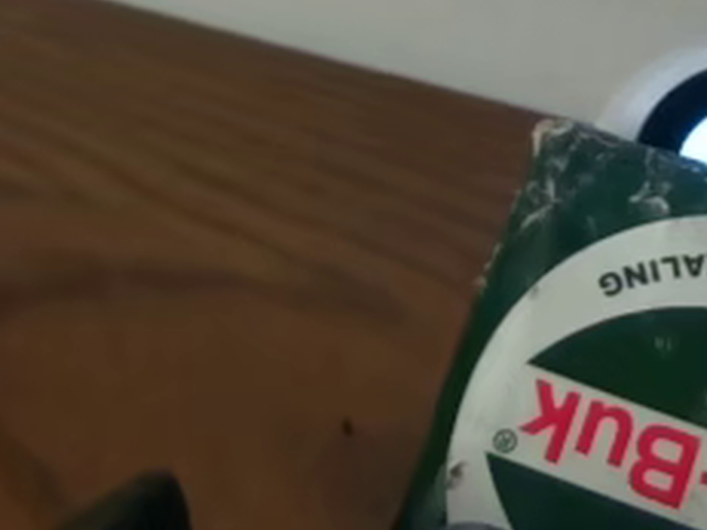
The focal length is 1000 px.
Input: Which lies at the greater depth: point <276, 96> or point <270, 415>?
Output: Point <276, 96>
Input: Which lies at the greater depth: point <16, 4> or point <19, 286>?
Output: Point <16, 4>
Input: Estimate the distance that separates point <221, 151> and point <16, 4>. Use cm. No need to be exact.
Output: 10 centimetres
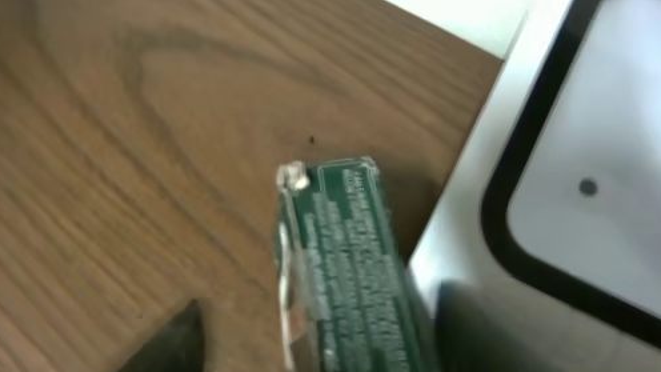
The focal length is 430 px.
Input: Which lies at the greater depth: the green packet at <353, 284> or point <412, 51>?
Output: Point <412, 51>
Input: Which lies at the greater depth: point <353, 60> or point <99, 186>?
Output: Point <353, 60>
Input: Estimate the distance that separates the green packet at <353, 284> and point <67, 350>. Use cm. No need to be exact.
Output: 11 centimetres
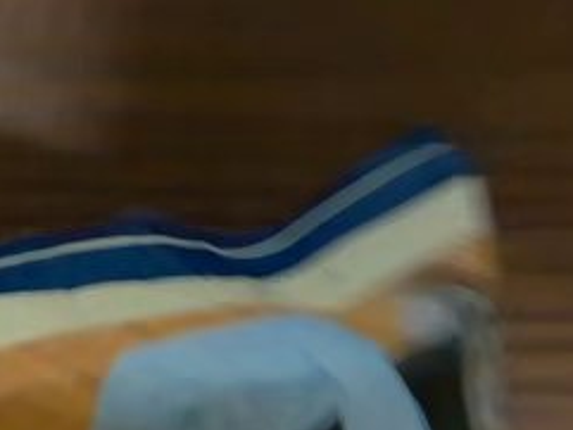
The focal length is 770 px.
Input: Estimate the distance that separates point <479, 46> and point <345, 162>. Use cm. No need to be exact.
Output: 3 centimetres
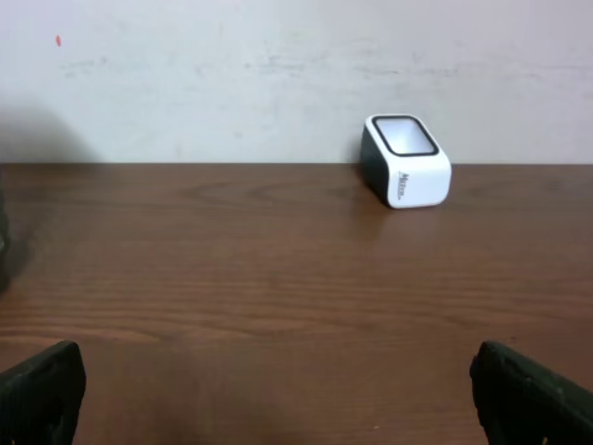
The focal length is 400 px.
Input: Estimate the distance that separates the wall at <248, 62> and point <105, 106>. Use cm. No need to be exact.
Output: 21 centimetres
